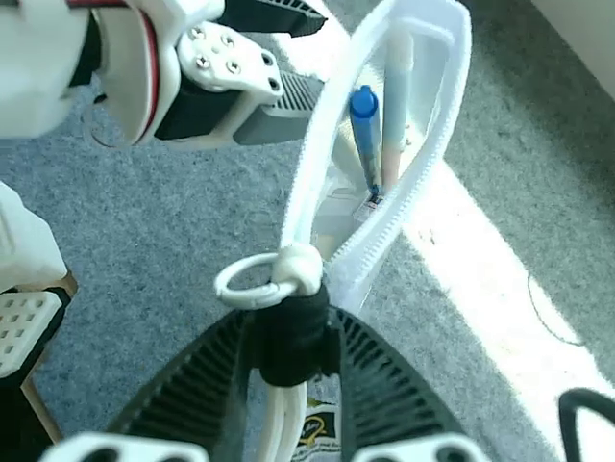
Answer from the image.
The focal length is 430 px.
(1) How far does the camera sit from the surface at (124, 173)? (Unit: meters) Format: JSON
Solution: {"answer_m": 0.320}
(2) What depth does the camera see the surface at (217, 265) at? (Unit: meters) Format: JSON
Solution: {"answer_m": 0.316}
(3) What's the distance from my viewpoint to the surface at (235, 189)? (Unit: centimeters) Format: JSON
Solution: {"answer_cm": 33.4}
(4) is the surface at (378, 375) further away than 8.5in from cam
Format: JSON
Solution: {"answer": false}
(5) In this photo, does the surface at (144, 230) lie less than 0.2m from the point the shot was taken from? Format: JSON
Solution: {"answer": false}
